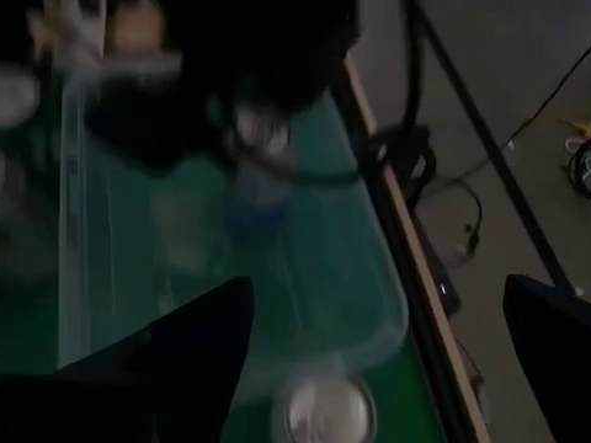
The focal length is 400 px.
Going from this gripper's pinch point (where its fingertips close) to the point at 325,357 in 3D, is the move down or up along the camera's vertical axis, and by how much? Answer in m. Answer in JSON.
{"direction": "down", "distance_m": 0.063}

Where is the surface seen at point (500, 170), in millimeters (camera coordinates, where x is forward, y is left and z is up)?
(1706, -904, 225)

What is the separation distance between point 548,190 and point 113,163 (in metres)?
1.81

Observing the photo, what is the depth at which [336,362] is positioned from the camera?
0.24 meters

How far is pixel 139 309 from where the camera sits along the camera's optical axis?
37.0cm

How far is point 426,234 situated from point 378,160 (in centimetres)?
107.8

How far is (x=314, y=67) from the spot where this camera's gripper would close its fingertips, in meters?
0.14

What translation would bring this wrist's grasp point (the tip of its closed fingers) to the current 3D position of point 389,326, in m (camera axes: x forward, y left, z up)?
(0.134, -0.038, -0.046)

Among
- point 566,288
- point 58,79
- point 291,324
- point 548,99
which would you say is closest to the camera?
point 291,324

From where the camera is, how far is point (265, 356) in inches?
14.24

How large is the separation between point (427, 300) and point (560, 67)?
2448mm

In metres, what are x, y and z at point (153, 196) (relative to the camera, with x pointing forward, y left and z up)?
(0.428, 0.145, 0.026)

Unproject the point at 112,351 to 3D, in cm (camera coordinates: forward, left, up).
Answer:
(6.8, 3.0, -2.1)

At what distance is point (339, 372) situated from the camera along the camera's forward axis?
239 mm

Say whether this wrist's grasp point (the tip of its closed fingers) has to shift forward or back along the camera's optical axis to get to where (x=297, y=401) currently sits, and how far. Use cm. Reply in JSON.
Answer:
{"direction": "forward", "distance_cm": 12.9}

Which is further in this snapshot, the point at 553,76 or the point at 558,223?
the point at 553,76

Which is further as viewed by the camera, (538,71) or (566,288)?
(538,71)

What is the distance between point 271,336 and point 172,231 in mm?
143

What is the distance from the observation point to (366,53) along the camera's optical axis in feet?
6.47

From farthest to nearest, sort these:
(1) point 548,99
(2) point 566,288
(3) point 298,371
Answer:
(1) point 548,99 → (2) point 566,288 → (3) point 298,371

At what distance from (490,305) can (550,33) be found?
1.94 meters

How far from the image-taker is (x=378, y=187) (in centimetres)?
47.0

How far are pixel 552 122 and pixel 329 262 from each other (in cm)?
204.1

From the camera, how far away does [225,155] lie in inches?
11.90

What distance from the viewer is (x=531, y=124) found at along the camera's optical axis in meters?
1.89

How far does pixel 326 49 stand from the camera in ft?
0.69
